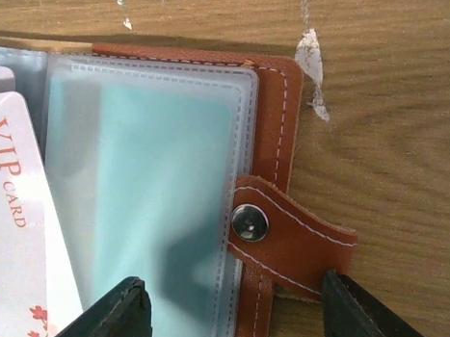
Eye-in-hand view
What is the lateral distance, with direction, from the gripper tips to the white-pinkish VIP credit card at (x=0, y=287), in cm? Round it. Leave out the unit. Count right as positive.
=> -7
